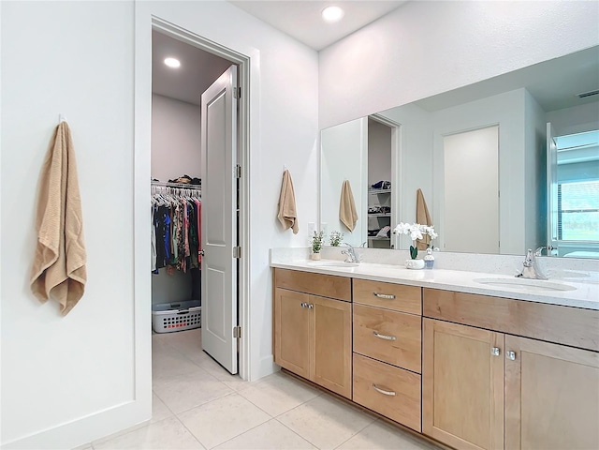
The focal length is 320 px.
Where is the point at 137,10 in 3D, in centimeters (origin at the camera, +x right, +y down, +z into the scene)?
(-95, -125, 188)

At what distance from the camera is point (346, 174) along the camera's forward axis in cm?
282

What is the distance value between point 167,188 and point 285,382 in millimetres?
2664

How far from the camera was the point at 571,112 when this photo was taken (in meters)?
1.73

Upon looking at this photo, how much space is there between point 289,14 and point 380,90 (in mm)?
896

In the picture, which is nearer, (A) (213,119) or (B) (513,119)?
(B) (513,119)

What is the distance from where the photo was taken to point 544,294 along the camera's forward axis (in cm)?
128

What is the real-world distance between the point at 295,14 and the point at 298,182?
1.27 meters

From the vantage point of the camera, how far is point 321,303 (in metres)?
2.18

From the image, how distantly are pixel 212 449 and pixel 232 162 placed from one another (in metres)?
1.87

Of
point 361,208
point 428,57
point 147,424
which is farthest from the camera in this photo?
point 361,208

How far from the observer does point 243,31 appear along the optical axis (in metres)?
2.42

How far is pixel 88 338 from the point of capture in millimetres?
1734

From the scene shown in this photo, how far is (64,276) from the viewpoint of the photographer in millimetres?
1564

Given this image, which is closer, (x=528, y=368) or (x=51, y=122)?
(x=528, y=368)

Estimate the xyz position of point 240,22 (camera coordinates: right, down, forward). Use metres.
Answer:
(-0.44, -1.50, 2.39)

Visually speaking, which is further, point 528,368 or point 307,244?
point 307,244

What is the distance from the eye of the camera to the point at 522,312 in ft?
4.37

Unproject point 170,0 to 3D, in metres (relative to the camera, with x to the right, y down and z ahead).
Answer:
(-0.80, -1.40, 2.02)

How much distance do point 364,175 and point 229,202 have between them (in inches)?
44.4

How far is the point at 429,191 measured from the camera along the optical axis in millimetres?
2283

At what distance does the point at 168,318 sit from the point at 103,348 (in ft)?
6.43

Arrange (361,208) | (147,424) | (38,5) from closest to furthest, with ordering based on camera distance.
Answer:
(38,5)
(147,424)
(361,208)
